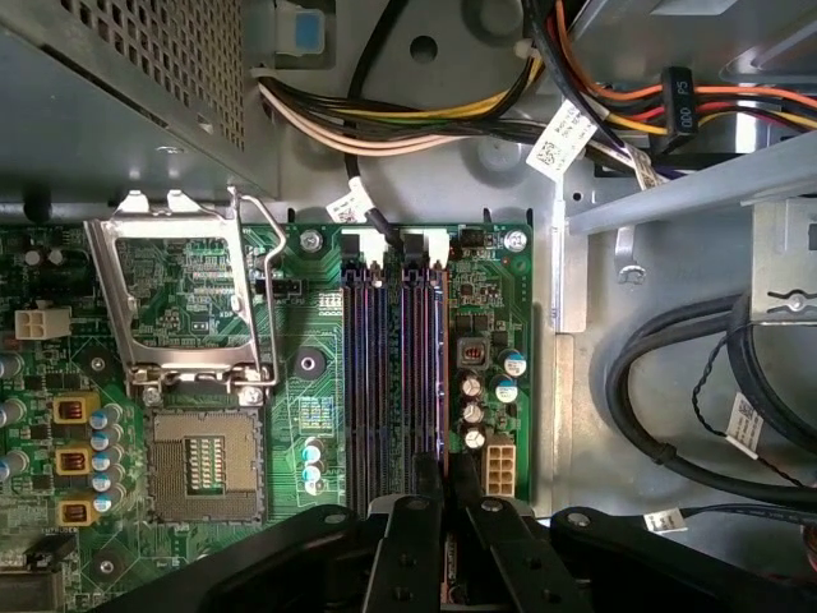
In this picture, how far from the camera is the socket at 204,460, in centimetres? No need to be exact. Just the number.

18

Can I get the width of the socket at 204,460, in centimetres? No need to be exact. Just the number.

4

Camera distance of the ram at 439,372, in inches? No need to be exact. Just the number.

7

